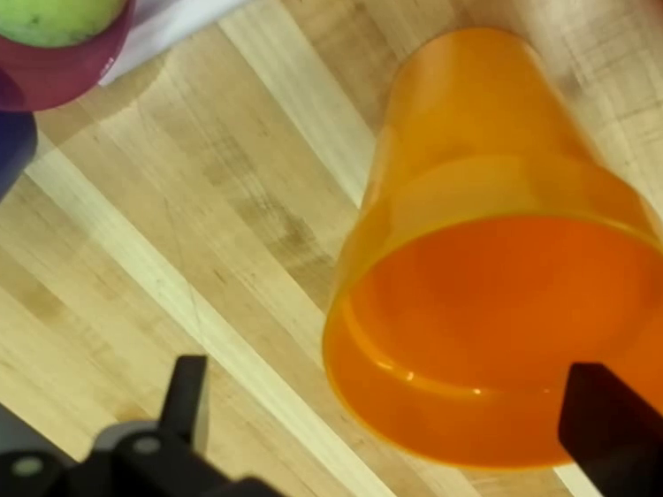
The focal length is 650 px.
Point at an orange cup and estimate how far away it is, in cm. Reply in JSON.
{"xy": [515, 276], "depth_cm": 20.6}
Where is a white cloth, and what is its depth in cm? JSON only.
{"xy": [166, 21], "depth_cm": 25.8}
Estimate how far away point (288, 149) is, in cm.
29.9
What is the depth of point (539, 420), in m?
0.193
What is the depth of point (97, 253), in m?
0.363
